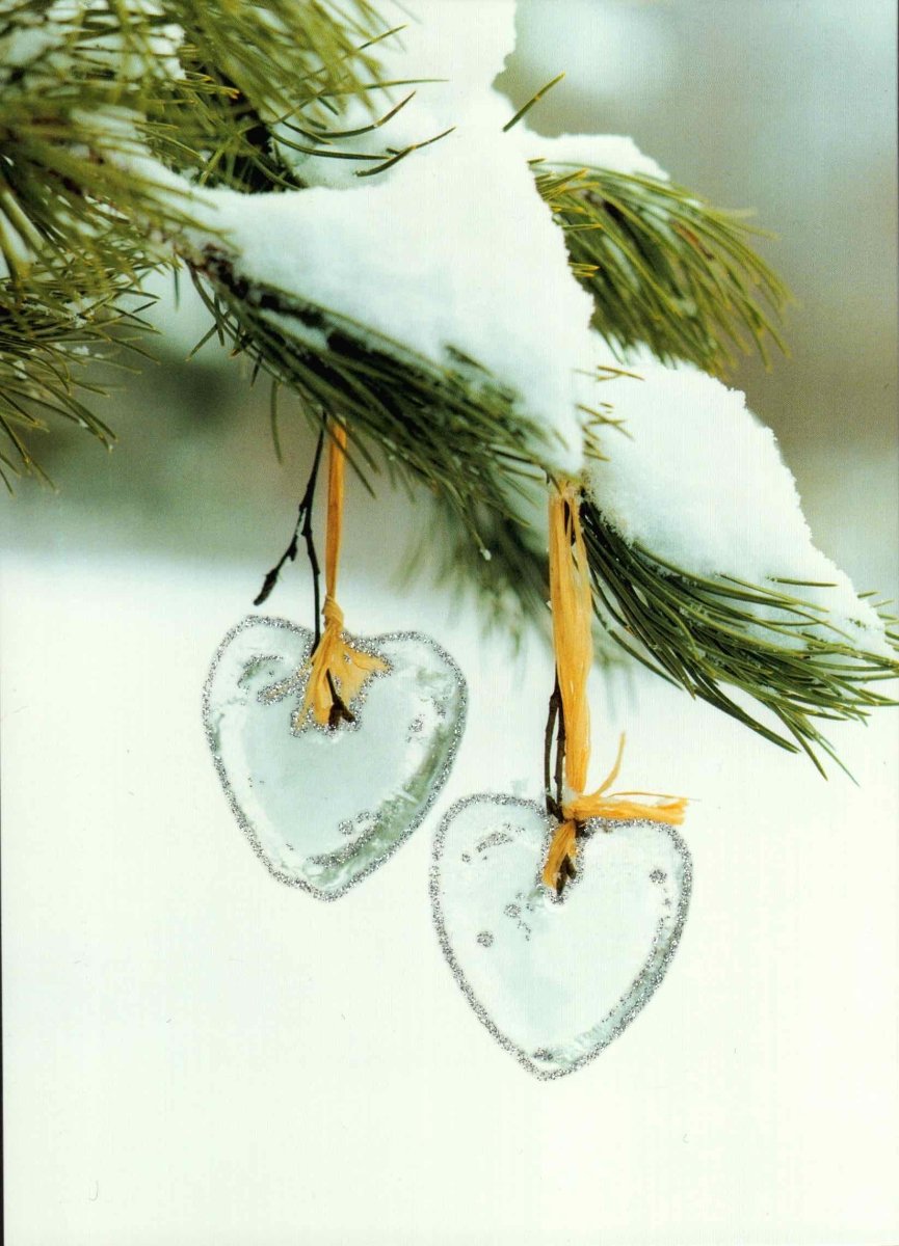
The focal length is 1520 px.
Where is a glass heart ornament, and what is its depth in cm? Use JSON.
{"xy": [331, 766], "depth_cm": 47.4}
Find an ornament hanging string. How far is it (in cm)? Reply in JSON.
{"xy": [576, 694], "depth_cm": 40.8}
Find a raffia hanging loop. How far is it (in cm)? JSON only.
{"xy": [333, 643], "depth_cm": 46.0}
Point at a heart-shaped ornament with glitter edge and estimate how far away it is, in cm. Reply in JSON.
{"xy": [560, 865], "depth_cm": 45.0}
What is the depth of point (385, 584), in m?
0.62
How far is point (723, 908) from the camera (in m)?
0.59
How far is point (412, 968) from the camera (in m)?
0.56
